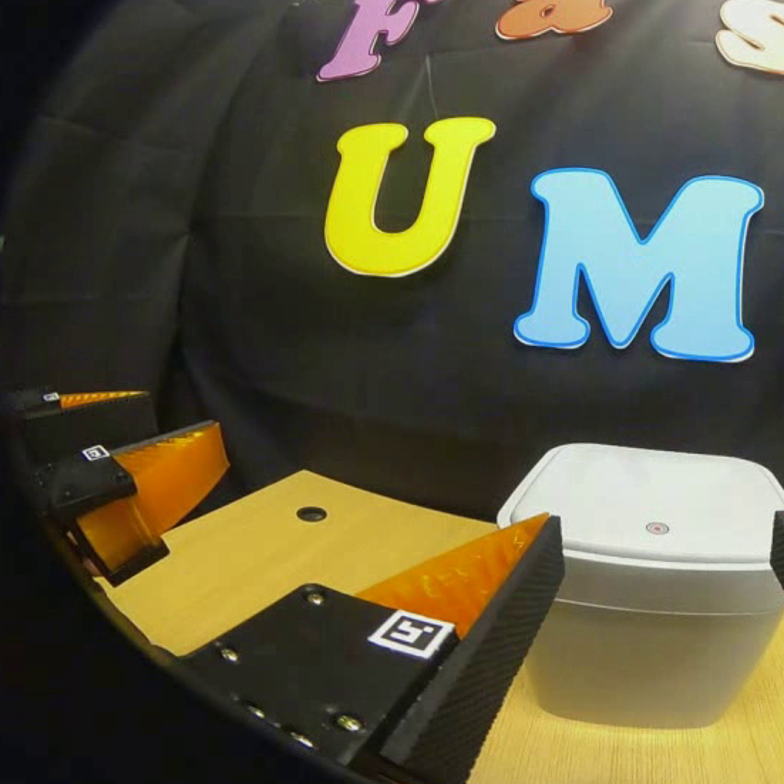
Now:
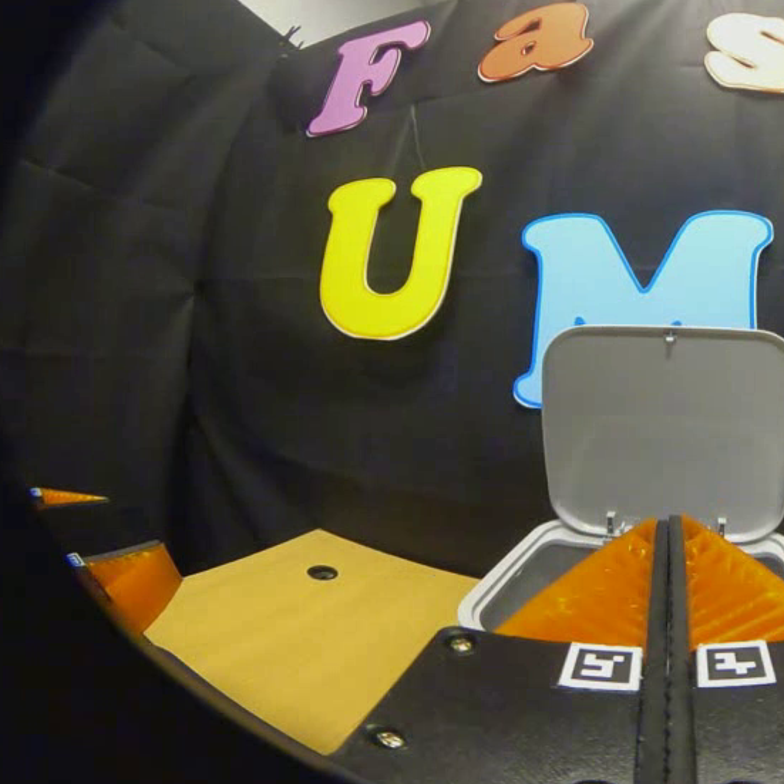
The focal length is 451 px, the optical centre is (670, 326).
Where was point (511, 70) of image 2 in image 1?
[529, 30]
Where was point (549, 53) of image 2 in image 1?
[568, 17]
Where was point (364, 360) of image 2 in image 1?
[366, 298]
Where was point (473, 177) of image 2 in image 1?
[486, 127]
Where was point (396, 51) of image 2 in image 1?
[414, 4]
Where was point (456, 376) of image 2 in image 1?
[458, 313]
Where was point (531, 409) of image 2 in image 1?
[530, 346]
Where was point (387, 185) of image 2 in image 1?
[399, 130]
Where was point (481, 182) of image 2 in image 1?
[494, 133]
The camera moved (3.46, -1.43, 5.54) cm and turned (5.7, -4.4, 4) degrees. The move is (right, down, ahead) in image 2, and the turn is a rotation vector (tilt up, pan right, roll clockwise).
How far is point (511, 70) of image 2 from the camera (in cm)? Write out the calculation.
Same point in image 1: (529, 30)
Lens distortion: too large to triangulate
Estimated depth ≈ 61.6 cm
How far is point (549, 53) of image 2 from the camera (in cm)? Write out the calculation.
Same point in image 1: (568, 17)
Lens distortion: too large to triangulate
Estimated depth ≈ 61.7 cm
